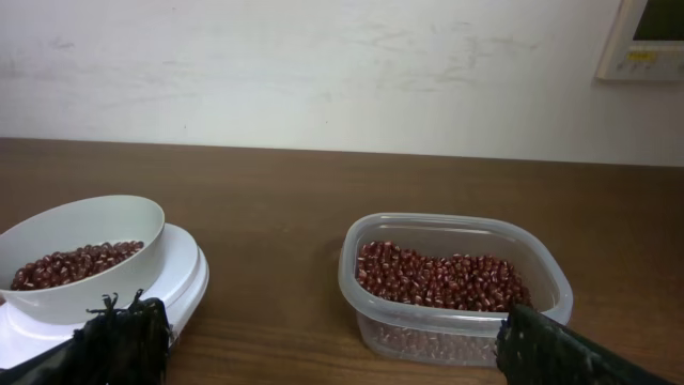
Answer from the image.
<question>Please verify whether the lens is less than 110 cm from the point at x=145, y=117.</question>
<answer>yes</answer>
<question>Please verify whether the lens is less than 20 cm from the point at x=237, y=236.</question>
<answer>no</answer>
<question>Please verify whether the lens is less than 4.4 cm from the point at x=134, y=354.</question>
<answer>no</answer>
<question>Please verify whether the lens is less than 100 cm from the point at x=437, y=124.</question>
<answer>yes</answer>
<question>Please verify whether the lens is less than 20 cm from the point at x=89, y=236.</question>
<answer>no</answer>
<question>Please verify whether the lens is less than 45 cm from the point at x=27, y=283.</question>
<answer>yes</answer>
